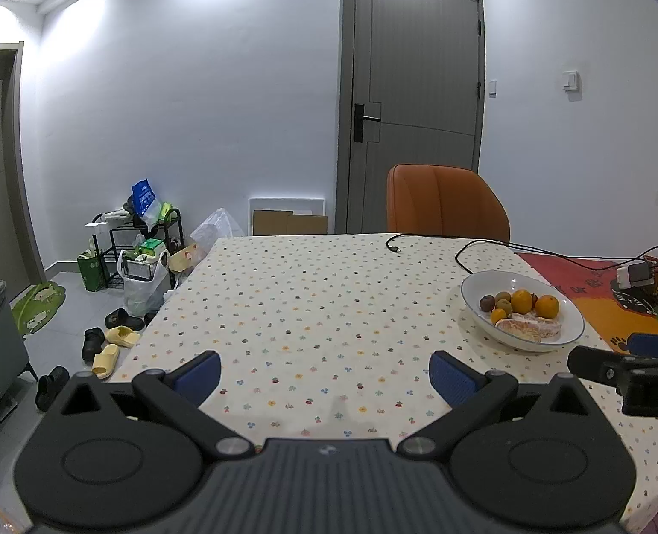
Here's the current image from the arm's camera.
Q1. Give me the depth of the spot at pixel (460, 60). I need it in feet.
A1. 5.0ft

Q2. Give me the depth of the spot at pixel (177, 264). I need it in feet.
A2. 5.7ft

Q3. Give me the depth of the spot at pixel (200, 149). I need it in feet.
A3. 5.7ft

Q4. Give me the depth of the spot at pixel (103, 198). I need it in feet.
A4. 6.0ft

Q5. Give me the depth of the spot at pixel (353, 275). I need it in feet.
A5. 1.8ft

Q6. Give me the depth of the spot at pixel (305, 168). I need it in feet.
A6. 6.0ft

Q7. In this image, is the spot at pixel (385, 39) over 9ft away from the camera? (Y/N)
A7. N

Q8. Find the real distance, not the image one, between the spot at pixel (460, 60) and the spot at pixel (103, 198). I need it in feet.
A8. 8.4ft

